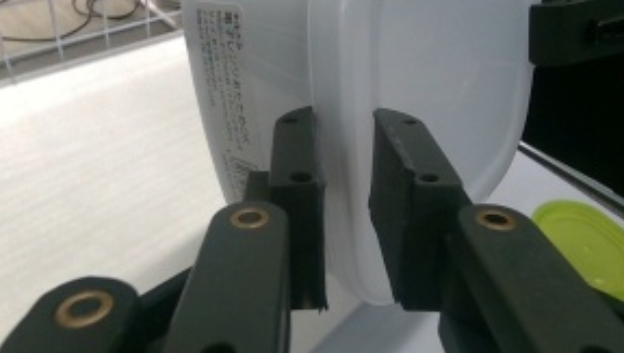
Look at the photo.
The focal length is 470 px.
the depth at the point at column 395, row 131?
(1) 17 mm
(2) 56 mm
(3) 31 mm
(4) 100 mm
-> (4)
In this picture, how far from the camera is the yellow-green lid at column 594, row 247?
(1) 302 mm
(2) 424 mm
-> (2)
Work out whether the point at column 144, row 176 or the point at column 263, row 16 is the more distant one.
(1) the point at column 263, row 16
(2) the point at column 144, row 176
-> (2)
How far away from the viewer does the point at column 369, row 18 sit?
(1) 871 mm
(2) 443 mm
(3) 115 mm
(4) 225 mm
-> (3)
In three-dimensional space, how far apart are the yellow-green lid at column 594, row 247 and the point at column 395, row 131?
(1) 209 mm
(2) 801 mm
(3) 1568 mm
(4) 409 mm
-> (4)
